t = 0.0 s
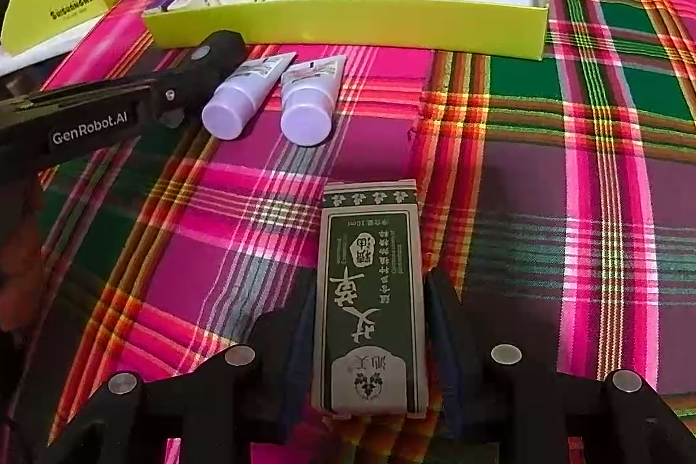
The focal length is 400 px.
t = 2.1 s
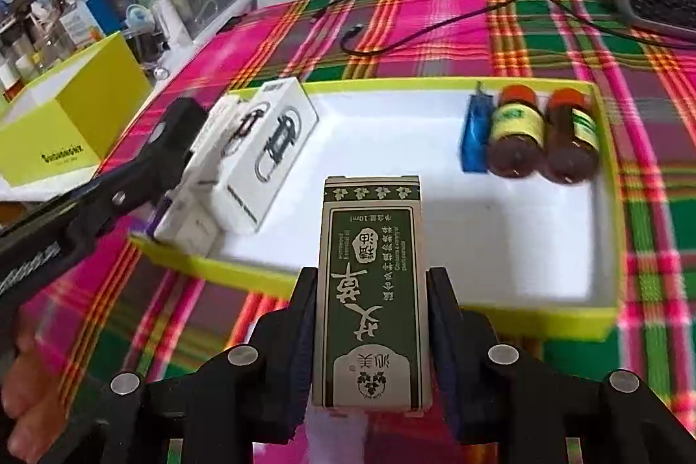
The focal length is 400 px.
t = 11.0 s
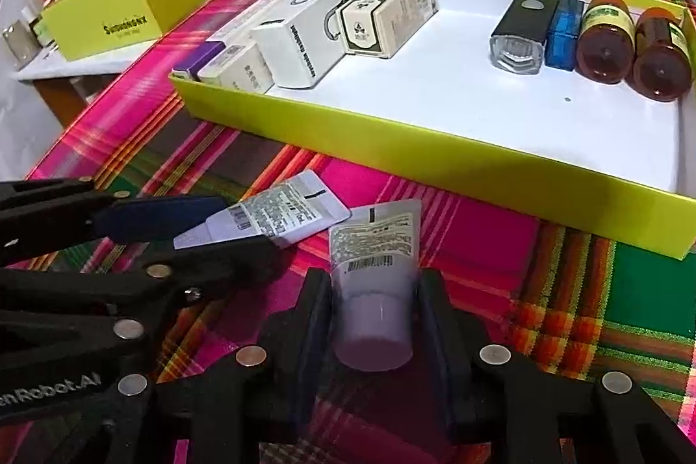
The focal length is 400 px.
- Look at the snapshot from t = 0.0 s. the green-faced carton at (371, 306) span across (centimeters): 2.9
